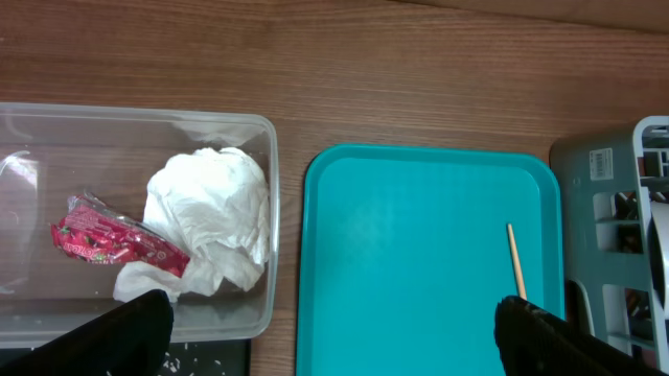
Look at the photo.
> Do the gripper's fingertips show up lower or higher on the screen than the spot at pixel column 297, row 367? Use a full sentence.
In the frame, the gripper's fingertips appear higher than the spot at pixel column 297, row 367.
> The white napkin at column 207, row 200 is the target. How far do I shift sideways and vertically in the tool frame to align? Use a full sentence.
To line the gripper up with the white napkin at column 207, row 200 in its own frame, it should move 5.2 inches to the left and 3.5 inches down.
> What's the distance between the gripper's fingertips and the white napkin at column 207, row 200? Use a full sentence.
Measured at the fingertips, my distance to the white napkin is 11.2 inches.
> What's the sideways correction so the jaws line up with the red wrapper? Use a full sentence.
Relative to the jaws, the side-to-side position of the red wrapper is 9.0 inches to the left.
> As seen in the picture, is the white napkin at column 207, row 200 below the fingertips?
No.
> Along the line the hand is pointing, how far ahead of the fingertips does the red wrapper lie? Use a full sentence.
The red wrapper lies ahead of the gripper tips, along the gripper axis, by 7.8 inches.
